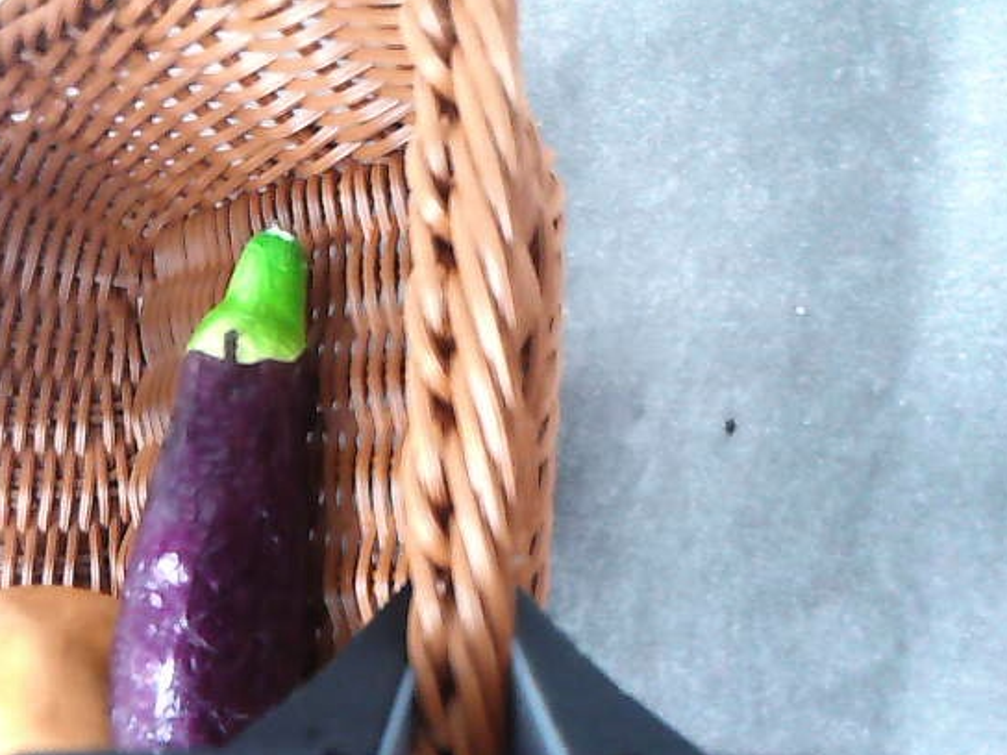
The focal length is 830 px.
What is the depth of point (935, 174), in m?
0.20
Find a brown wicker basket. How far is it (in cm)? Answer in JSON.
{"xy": [95, 145], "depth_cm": 22.4}
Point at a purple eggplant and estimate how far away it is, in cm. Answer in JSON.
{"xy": [210, 639], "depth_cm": 16.5}
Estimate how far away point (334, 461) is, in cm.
20.3
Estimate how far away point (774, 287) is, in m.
0.21
